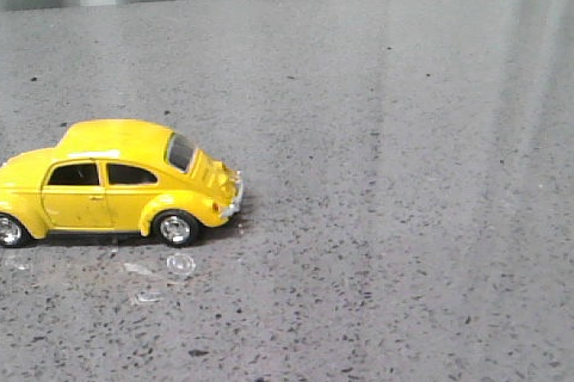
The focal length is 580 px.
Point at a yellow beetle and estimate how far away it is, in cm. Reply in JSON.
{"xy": [118, 176], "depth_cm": 22.7}
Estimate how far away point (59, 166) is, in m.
0.23
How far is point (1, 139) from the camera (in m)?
0.33
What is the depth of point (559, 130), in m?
0.31
